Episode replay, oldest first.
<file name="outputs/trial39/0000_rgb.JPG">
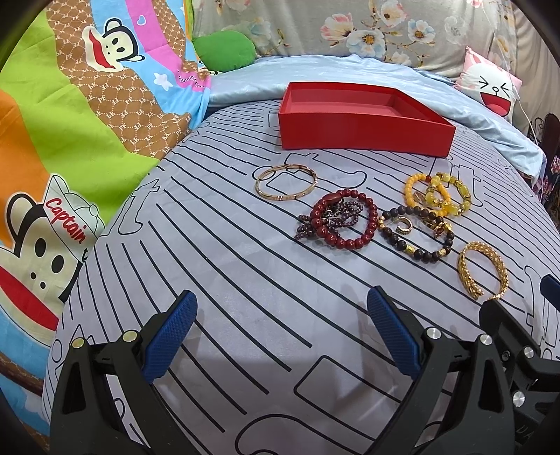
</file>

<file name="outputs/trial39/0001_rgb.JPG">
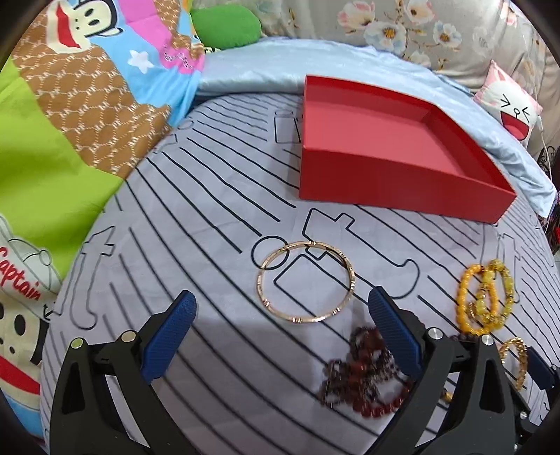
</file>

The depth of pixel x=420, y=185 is 14.1 cm.
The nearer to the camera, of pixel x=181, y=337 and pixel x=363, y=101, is pixel x=181, y=337.
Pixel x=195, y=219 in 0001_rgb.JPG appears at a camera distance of 16.1 cm.
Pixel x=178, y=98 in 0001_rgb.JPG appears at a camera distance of 29.1 cm.
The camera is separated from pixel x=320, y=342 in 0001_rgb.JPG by 10.9 cm.
